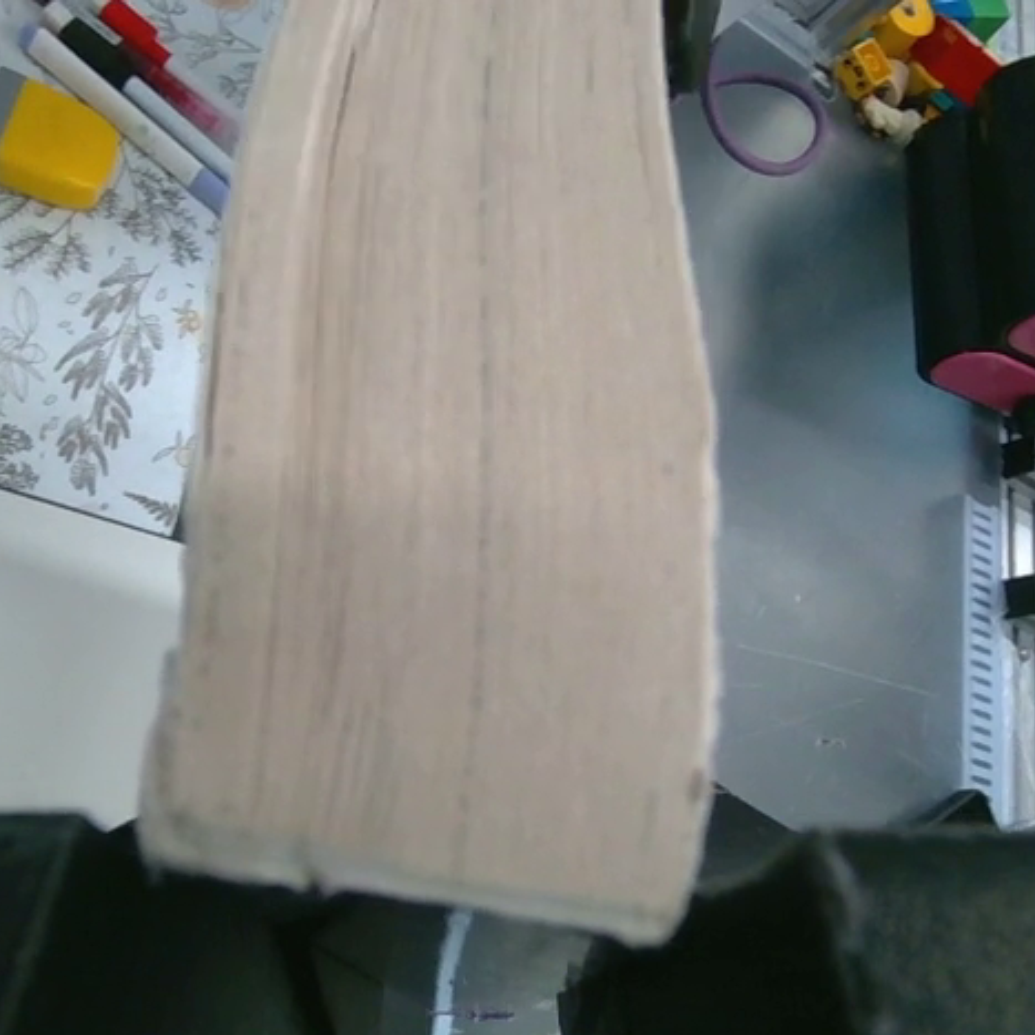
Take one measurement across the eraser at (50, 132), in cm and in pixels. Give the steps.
True span ≈ 4.5 cm
Edges: (24, 194), (66, 96)
Apparent span = √((66 - 24)² + (194 - 96)²) = 107 px
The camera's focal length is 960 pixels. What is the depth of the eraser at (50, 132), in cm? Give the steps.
Depth = focal length × true span / apparent span = 960 × 4.5 / 107 = 40.4 cm
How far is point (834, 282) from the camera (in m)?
0.659
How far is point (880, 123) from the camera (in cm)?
71.8
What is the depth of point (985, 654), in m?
0.645
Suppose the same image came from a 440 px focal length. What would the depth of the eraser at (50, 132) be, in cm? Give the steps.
Depth = focal length × true span / apparent span = 440 × 4.5 / 107 = 18.5 cm
